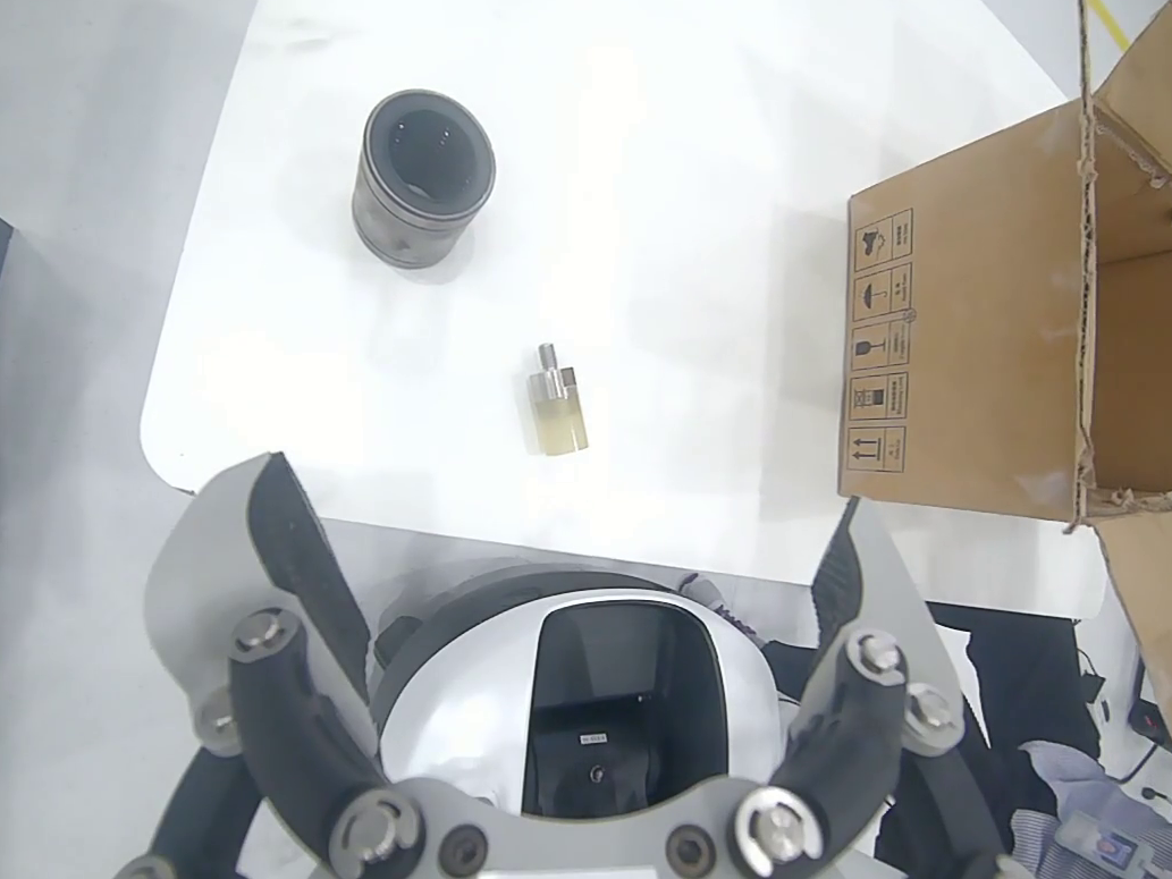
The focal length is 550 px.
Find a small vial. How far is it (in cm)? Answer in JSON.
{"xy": [550, 388], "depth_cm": 29.4}
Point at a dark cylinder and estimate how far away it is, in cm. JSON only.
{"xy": [429, 168], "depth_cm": 21.5}
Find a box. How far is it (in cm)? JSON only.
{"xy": [1064, 338], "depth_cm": 27.8}
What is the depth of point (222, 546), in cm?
8.9
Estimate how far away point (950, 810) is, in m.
0.07
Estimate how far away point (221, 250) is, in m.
0.24
